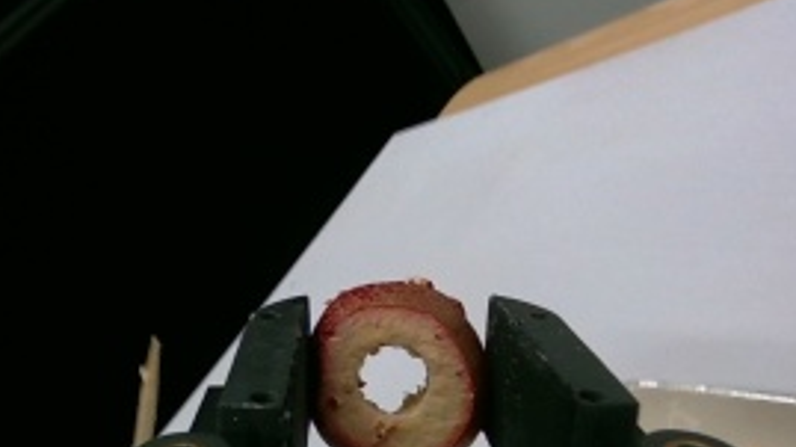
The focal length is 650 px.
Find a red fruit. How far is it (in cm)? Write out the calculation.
Position in the image: (386, 315)
Opposite edges: (318, 375), (480, 375)
Size in the image = 480 - 318 = 162 px
Actual size ≈ 2.3 cm
Distance from the camera = focal length * actual size / size in the image = 650 * 2.3 / 162 = 9.2 cm
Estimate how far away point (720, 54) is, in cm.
30.9
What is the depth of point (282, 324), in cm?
9.4
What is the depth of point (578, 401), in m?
0.070
